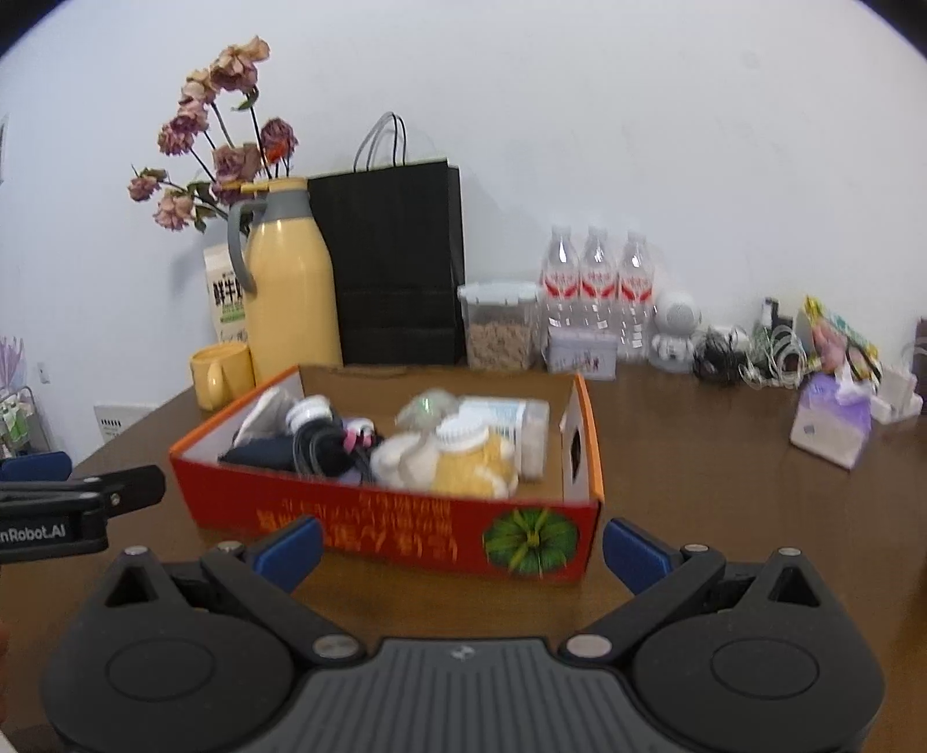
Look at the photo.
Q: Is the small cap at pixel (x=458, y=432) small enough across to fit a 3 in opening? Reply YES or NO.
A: YES
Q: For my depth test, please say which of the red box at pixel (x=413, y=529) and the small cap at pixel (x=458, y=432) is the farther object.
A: The small cap
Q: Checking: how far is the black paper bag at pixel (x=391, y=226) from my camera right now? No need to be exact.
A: 24 in
